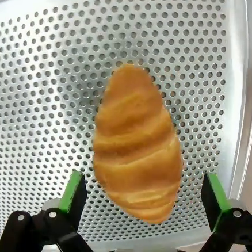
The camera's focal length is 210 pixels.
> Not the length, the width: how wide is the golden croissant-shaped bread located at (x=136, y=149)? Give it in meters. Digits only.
0.064
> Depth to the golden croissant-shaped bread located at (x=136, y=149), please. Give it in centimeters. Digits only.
13.4
